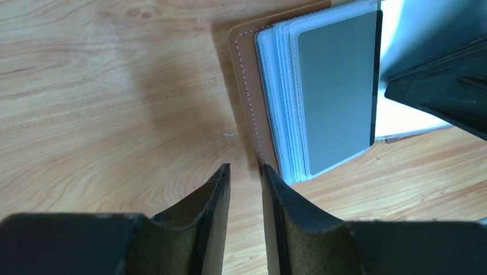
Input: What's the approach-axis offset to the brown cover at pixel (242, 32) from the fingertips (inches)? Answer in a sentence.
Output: Moving straight along its axis, the tool tip reaches the level of the brown cover at pixel (242, 32) after 1.5 in.
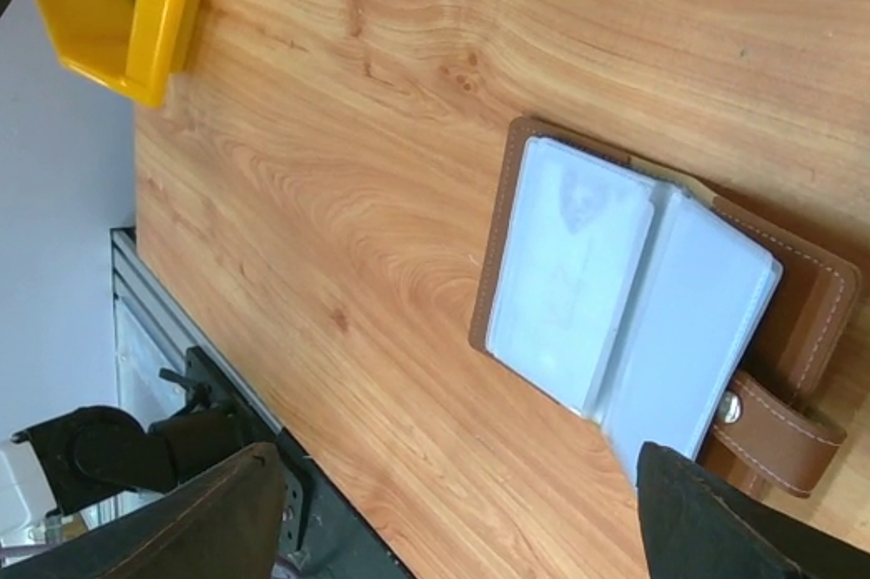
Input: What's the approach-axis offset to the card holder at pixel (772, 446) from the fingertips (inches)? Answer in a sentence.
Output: Moving straight along its axis, the tool tip reaches the level of the card holder at pixel (772, 446) after 1.5 in.
